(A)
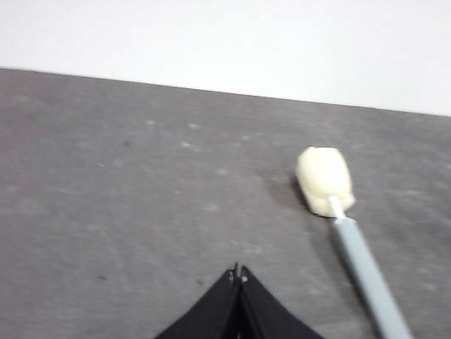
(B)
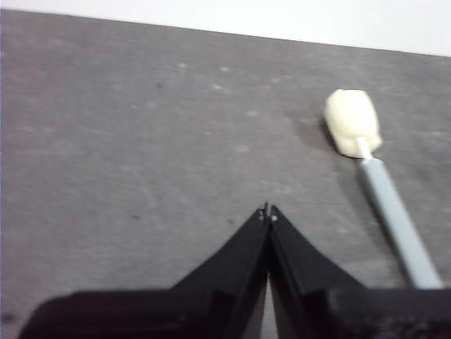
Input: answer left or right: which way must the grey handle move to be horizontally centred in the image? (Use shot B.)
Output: Left
